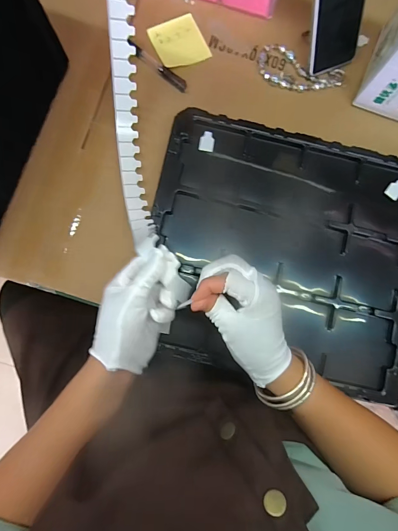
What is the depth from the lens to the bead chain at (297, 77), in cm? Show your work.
Edge pixels: (259, 54), (341, 86)
Physical size across the line of sight ≈ 13.5 cm
Size in the image = √((341 - 259)² + (86 - 54)²) = 88 px
Focal length ≈ 320 px
Distance from the camera = focal length · physical size / size in the image = 320 · 13.5 / 88 = 49.1 cm
